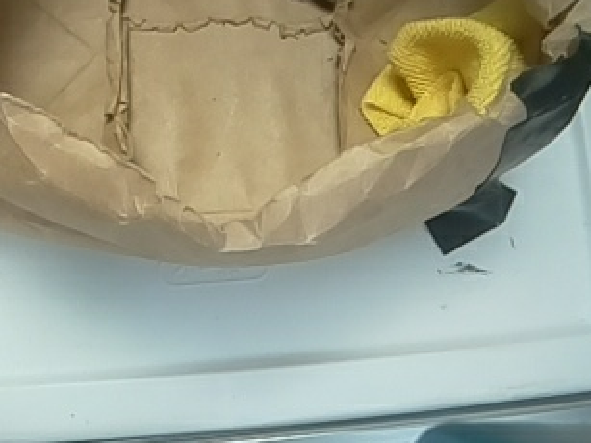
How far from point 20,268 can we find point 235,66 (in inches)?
5.72

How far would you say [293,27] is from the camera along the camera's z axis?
1.079ft

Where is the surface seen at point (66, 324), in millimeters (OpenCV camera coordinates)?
(-105, 48, 285)

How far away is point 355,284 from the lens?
313mm

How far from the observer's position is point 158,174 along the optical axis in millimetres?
300

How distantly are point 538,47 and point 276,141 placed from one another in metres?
0.12

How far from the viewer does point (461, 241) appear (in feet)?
1.06

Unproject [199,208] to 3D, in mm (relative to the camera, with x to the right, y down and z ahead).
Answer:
(-44, -6, 302)

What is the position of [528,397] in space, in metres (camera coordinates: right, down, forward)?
(0.110, 0.083, 0.321)

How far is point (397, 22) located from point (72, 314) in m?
0.22

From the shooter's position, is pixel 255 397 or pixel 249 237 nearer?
pixel 249 237

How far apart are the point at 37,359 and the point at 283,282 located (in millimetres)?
123

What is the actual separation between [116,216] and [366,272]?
170 millimetres

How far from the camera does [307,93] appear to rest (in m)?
0.33

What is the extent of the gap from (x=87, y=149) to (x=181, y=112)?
14.7cm

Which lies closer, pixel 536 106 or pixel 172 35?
pixel 536 106

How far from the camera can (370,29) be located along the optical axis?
13.14 inches

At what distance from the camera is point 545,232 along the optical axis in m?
0.34

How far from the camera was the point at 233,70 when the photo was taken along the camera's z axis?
32.0cm

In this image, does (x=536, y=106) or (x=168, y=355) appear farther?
(x=168, y=355)

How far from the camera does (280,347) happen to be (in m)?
0.30
